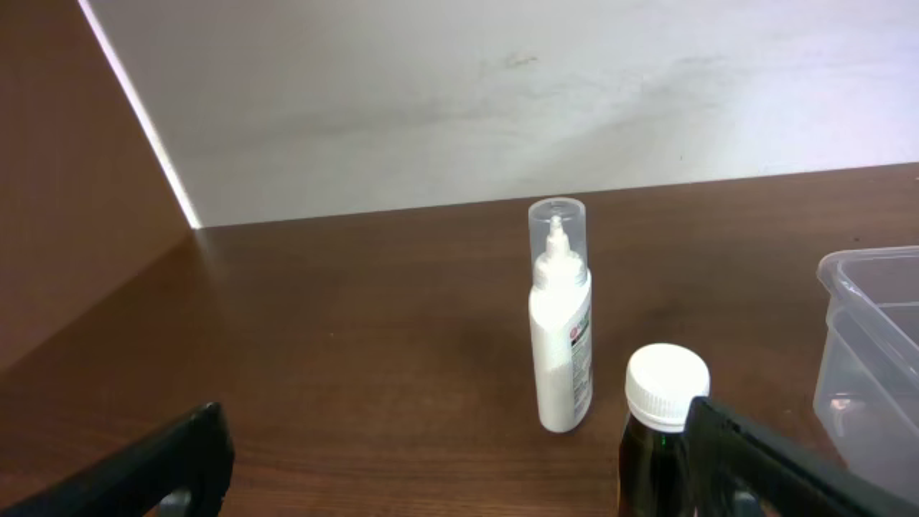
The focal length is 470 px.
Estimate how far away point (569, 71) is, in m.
0.550
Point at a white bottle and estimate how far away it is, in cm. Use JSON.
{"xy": [560, 293], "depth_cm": 24.5}
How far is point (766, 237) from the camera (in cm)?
45.5
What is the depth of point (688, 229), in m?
0.495
